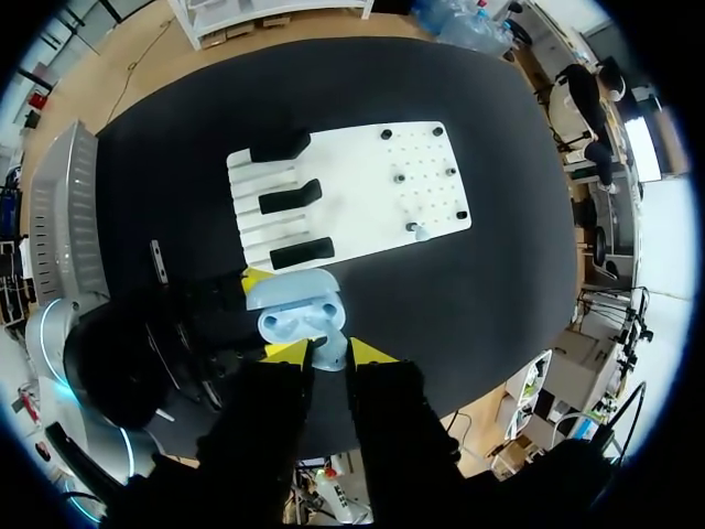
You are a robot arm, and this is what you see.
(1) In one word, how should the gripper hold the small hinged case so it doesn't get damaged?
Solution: Gently
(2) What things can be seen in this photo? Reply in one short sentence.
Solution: A white board with black pegs, a small pale-blue case, a gray basket and robot grippers around a black table.
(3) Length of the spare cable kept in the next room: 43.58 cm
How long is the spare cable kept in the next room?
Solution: It is 43.58 cm long.
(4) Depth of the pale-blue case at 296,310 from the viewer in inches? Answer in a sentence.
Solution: The distance between the lens and the pale-blue case at 296,310 is 4.8 inches.
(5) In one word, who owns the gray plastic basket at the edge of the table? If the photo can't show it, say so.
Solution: Unknown
